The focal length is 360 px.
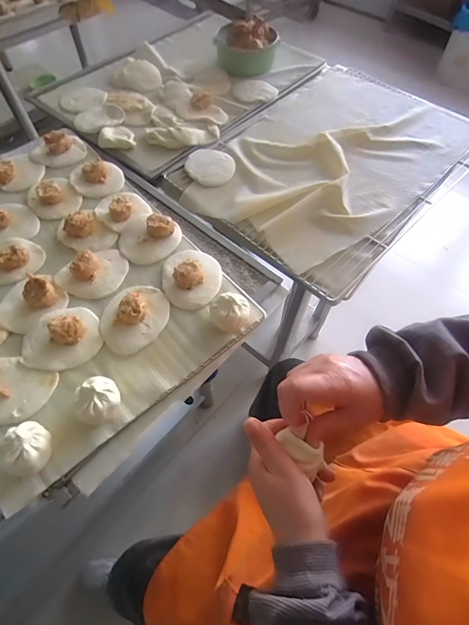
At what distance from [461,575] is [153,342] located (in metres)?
0.384

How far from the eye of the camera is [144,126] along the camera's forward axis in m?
0.758

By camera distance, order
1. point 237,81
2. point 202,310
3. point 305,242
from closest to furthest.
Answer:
point 202,310 < point 305,242 < point 237,81

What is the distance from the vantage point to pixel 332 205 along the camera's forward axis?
61.6cm

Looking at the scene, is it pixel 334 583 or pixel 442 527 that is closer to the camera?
pixel 442 527

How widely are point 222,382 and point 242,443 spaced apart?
224 millimetres

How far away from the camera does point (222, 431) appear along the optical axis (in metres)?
1.208

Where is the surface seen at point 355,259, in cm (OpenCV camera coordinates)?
(19.7, -8.5, 58.1)

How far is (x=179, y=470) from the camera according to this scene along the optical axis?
3.788ft

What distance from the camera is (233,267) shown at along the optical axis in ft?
1.839

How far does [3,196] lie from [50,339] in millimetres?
347

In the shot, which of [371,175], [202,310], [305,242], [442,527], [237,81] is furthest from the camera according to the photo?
[237,81]

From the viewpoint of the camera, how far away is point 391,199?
25.55 inches

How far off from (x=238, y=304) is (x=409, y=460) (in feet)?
0.906

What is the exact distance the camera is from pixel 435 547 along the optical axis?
0.731 feet

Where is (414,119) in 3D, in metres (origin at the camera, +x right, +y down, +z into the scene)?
(0.390, -0.419, 0.775)

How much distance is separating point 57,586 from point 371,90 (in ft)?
5.046

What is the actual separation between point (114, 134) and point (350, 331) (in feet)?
5.416

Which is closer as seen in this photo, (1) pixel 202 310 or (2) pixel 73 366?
(2) pixel 73 366

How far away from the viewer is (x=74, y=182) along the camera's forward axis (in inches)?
25.01

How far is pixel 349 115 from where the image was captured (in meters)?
0.793

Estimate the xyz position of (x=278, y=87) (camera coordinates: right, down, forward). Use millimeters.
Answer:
(105, -540, 859)

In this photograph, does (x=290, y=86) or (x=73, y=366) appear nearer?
(x=73, y=366)
